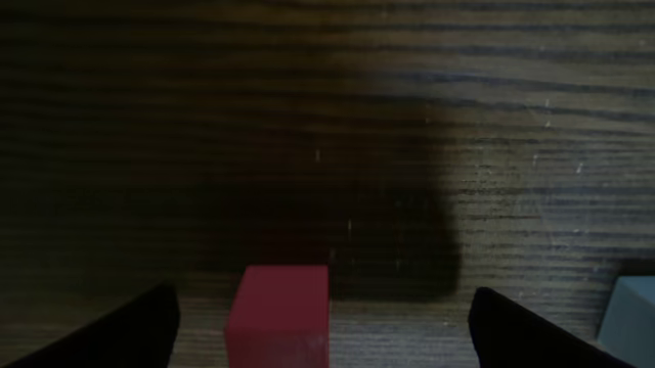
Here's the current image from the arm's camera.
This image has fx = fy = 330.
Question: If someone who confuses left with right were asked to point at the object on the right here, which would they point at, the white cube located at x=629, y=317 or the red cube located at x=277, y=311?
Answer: The red cube.

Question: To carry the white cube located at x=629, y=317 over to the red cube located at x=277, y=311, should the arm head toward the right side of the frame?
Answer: No.

